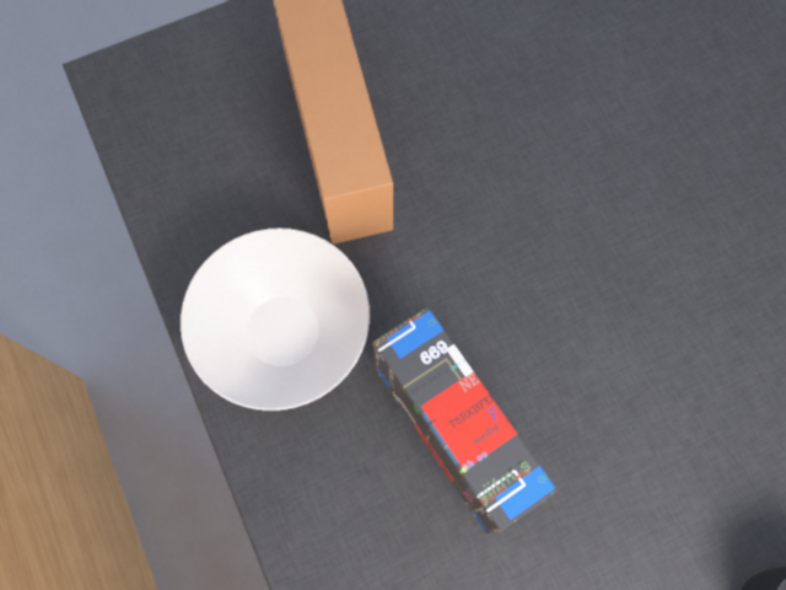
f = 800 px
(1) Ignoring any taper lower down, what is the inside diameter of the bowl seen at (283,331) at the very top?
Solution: 6 inches
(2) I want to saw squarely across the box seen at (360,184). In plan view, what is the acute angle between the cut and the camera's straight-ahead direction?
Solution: 76 degrees
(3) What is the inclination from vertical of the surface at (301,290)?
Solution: 49 degrees
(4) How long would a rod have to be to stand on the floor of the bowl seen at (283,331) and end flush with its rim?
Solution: 2 inches
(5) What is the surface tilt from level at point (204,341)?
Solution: 47 degrees
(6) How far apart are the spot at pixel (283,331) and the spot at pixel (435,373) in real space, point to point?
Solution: 6 inches
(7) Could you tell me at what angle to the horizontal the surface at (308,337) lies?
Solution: 0 degrees
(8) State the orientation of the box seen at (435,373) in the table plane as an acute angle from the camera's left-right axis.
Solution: 56 degrees
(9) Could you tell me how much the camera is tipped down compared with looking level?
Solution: 73 degrees
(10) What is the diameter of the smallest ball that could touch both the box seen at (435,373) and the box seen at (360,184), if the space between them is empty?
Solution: 4 inches
